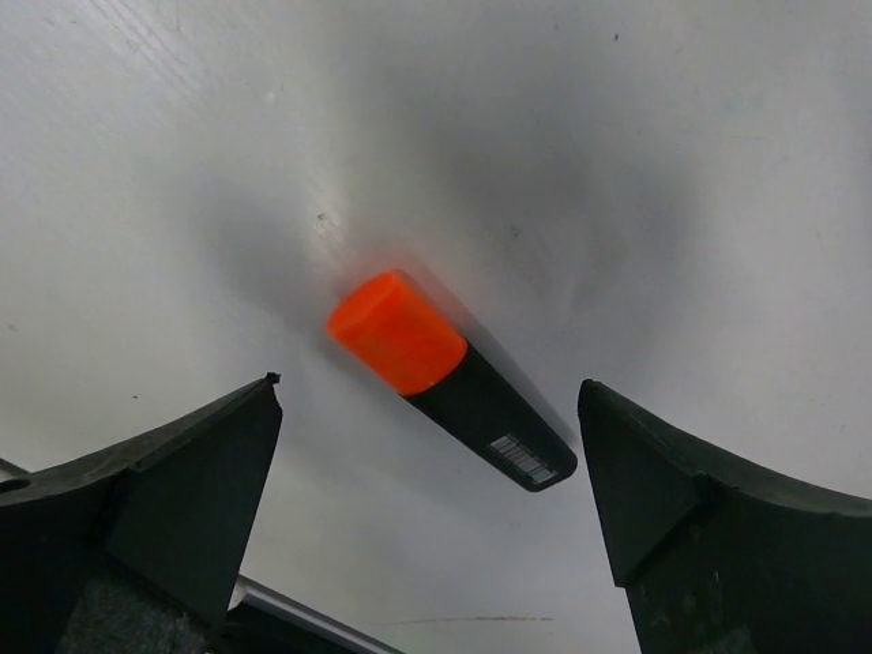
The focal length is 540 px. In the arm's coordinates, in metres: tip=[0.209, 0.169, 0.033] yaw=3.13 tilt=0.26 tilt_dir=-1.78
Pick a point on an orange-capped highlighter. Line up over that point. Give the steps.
Orange-capped highlighter: pixel (386, 323)
Going straight down, the gripper lands at: (426, 377)
Gap right in the image ≈ -0.010 m
Gap up in the image ≈ 0.019 m
Image right, in the arm's axes = (cos(yaw), sin(yaw)) = (cos(3.13), sin(3.13)) = (-1.000, 0.012)
Image up, in the arm's axes = (-sin(yaw), cos(yaw)) = (-0.012, -1.000)
Move = gap right * image right + gap up * image up = -0.010 * (-1.000, 0.012) + 0.019 * (-0.012, -1.000) = (0.010, -0.019) m
Goal = tip + move = (0.209, 0.169) + (0.010, -0.019) = (0.219, 0.150) m
Length of the move = sqrt(0.010^2 + (-0.019)^2) = 0.021 m
Already lined up (within 0.02 m)? 0.021 >= 0.02, so no
